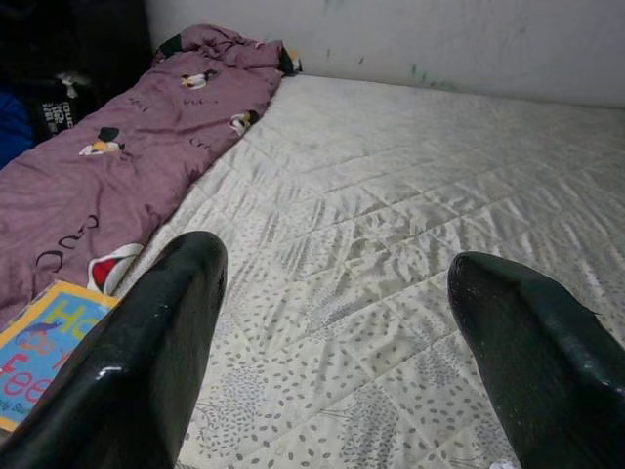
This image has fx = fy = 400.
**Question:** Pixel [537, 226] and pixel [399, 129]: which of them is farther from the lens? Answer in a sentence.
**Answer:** Pixel [399, 129] is the more distant one.

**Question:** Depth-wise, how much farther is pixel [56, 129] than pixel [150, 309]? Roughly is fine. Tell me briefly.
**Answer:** by 1276 millimetres

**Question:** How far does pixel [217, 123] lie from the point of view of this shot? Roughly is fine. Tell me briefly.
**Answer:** Close to 999 millimetres.

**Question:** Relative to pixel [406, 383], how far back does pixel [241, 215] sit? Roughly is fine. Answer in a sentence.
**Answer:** The gap is 262 millimetres.

